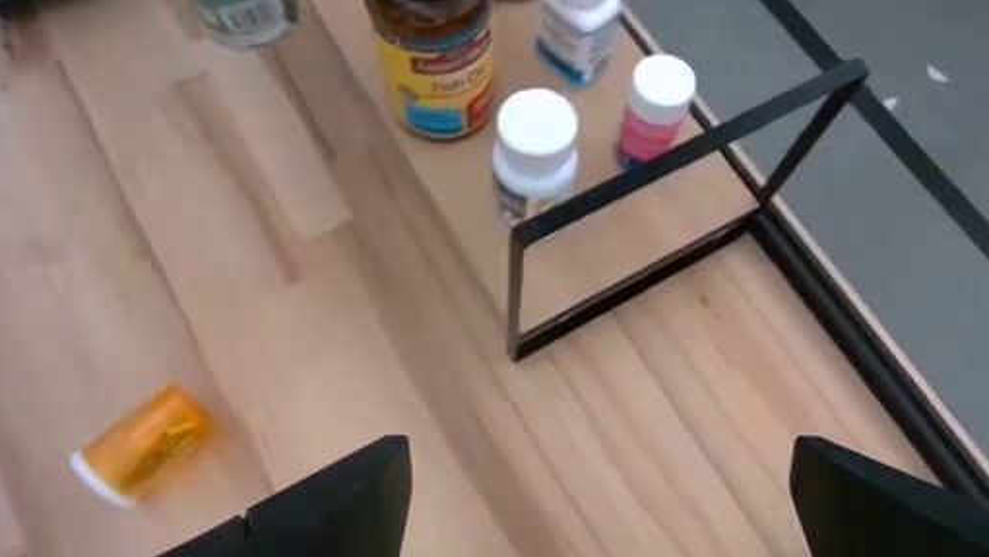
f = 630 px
- Claim one: the small orange bottle located at <159, 433> sits left of the white cylindrical blue-labelled bottle located at <582, 33>. Claim two: the small orange bottle located at <159, 433> sits right of the white cylindrical blue-labelled bottle located at <582, 33>. Which claim is false, the first claim or the second claim? Return JSON.
- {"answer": "the second claim"}
- After a horizontal mirror of the image, is the white cap located at <540, 123> found to the left or right of the small orange bottle located at <159, 433>? Return JSON.
- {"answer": "left"}
